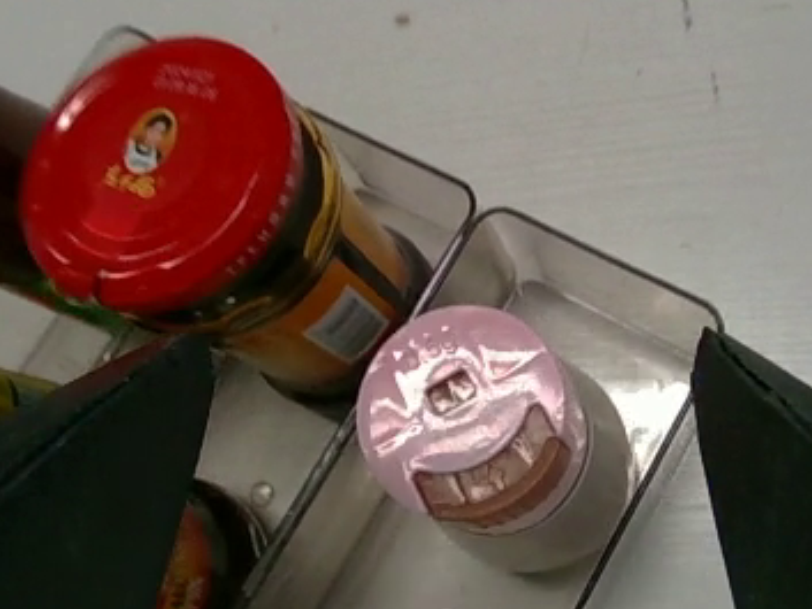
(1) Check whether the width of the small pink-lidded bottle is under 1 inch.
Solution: Nope.
